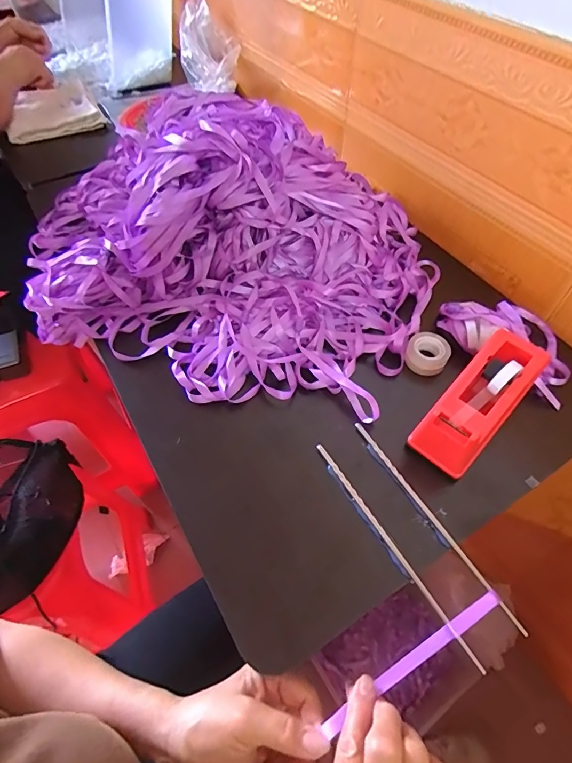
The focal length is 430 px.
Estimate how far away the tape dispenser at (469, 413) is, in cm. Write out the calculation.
Edge pixels: (526, 340), (431, 462)
Actual size ≈ 15.6 cm
Size in pixels = √((526 − 431)² + (462 − 340)²) = 155 px
Depth = focal length × actual size / size in pixels = 430 × 15.6 / 155 = 43.3 cm
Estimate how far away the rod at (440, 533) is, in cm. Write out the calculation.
Edge pixels: (354, 425), (528, 636)
Actual size ≈ 25.2 cm
Size in pixels = √((528 − 354)² + (636 − 425)²) = 273 px
Depth = focal length × actual size / size in pixels = 430 × 25.2 / 273 = 39.7 cm
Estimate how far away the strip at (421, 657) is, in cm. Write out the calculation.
Edge pixels: (324, 733), (496, 594)
Actual size ≈ 17.3 cm
Size in pixels = √((496 − 324)² + (733 − 594)²) = 221 px
Depth = focal length × actual size / size in pixels = 430 × 17.3 / 221 = 33.7 cm
